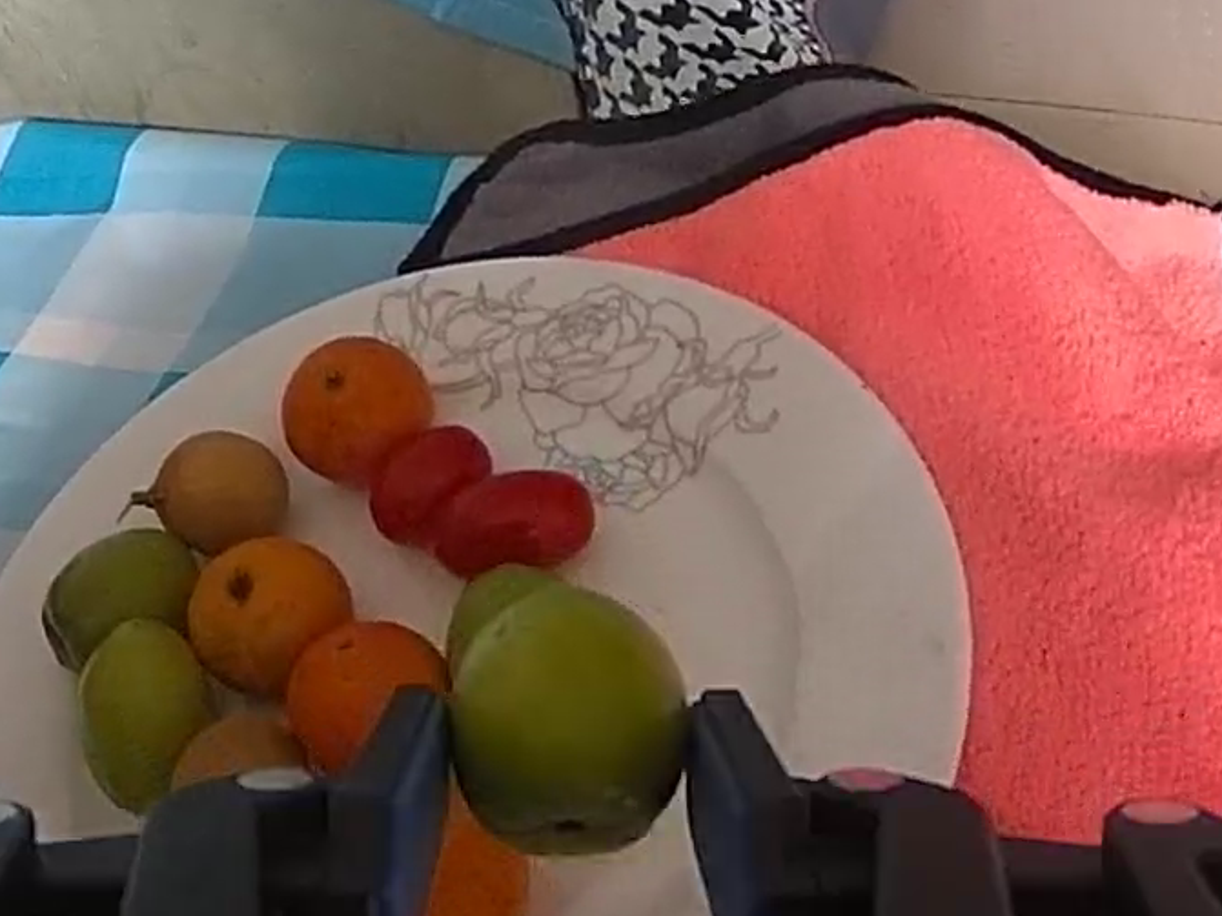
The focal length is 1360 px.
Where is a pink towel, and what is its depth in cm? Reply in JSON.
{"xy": [1068, 365], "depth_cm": 23.8}
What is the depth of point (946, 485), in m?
0.24
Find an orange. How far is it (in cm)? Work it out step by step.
Location: (359, 397)
Endpoints: (296, 454), (407, 354)
Span in pixels = sqrt((407 - 296)**2 + (454 - 354)**2) = 149 px
Real span ~ 3.1 cm
Distance = focal length * real span / span in pixels = 1360 * 3.1 / 149 = 28.3 cm
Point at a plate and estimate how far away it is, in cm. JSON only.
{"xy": [774, 521], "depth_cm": 24.7}
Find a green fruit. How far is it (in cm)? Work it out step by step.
Location: (572, 709)
Endpoints: (569, 585), (569, 853)
Span in pixels = 853 - 585 = 268 px
Real span ~ 2.8 cm
Distance = focal length * real span / span in pixels = 1360 * 2.8 / 268 = 14.2 cm
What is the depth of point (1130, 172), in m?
0.76
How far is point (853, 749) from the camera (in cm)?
21.2
